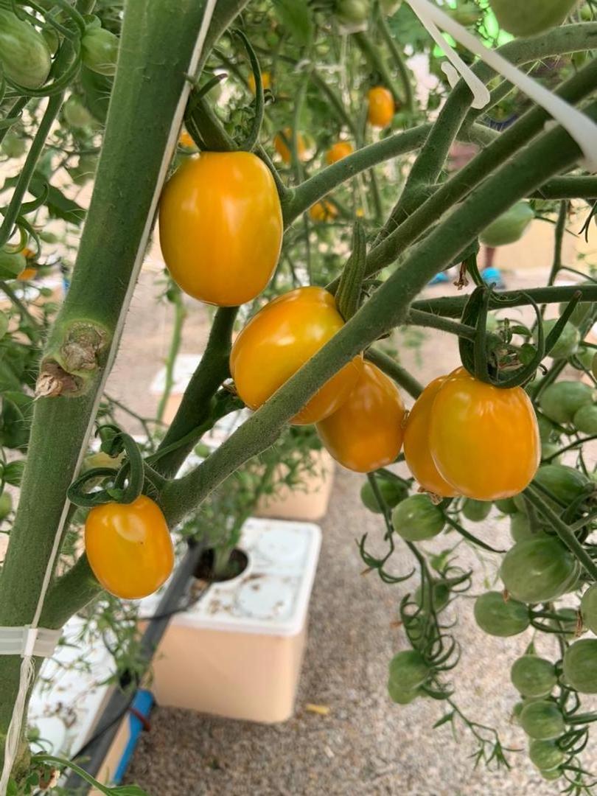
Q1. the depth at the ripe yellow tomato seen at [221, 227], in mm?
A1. Its depth is about 290 mm.

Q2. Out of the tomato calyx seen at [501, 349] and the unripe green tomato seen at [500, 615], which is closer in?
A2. The tomato calyx, by the look of it.

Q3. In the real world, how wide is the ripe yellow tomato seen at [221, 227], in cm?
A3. 3.6 cm wide.

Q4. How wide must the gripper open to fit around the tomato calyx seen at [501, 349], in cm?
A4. Maybe 2.9 cm.

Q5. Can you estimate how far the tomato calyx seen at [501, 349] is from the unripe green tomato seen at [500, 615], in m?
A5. Close to 0.148 m.

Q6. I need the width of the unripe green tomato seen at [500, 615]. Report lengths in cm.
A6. About 2.3 cm across.

